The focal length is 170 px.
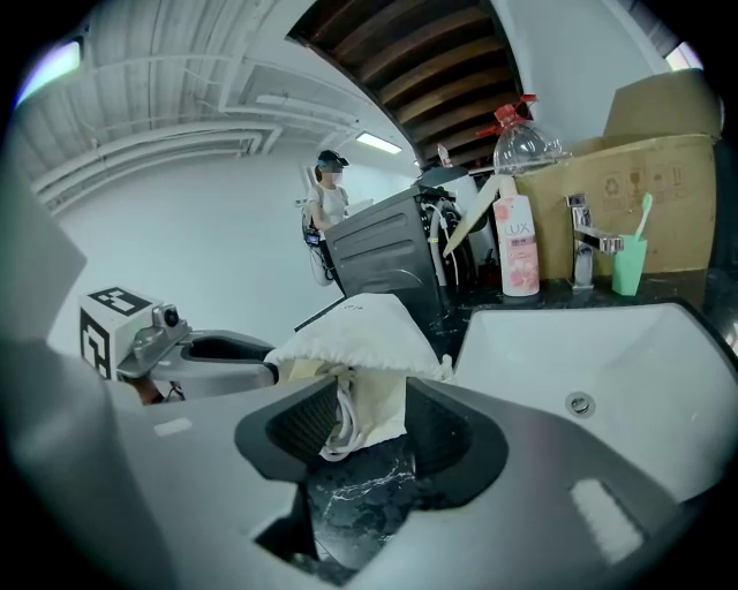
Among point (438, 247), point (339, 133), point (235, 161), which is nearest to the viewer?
point (438, 247)

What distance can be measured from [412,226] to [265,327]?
178.3cm

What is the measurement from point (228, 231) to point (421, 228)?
186.1 centimetres

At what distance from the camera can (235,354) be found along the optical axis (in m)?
0.144

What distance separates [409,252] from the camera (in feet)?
1.947

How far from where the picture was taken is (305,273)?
2006 millimetres

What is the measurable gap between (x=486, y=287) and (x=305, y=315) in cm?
196.8

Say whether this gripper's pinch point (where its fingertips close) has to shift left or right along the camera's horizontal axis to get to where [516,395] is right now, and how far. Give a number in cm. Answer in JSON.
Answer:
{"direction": "right", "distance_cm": 15.6}

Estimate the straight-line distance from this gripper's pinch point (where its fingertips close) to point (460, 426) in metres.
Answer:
0.067

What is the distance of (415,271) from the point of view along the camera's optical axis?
61.2 centimetres

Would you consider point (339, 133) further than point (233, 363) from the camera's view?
Yes

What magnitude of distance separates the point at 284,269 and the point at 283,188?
1007 mm

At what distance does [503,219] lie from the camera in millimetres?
247

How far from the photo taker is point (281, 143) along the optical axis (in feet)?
5.647

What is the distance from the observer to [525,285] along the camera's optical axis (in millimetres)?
257

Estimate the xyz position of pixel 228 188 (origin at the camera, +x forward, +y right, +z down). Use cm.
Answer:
(136.1, -150.2, -108.2)

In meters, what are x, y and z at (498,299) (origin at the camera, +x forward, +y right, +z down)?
(0.295, 0.246, 0.015)

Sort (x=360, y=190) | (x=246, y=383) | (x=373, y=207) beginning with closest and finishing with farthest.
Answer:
(x=246, y=383)
(x=373, y=207)
(x=360, y=190)

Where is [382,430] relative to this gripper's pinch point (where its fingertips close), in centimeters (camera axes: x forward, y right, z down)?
(3.5, 1.7, 8.2)

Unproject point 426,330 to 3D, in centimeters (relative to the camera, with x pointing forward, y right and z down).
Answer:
(29.1, 9.4, 6.7)

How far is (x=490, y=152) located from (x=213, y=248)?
298.9 cm

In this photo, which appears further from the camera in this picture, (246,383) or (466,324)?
(466,324)

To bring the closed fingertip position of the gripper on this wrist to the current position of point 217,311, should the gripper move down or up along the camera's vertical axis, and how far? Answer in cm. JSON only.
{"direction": "down", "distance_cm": 14.1}

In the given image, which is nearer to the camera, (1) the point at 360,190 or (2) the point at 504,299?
(2) the point at 504,299

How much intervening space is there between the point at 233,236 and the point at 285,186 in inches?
35.34

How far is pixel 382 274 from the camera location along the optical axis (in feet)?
2.326

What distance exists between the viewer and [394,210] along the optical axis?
1.826ft
